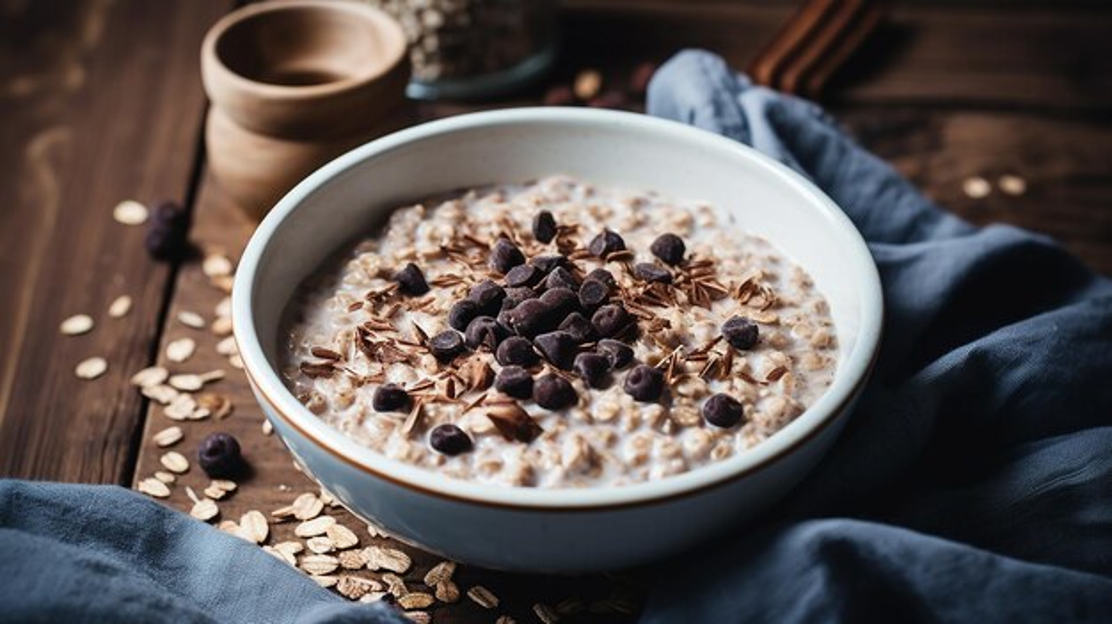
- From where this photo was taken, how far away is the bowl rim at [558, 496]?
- 478 mm
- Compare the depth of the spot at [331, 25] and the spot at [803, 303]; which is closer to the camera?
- the spot at [803, 303]
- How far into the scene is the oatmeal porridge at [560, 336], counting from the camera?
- 527 mm
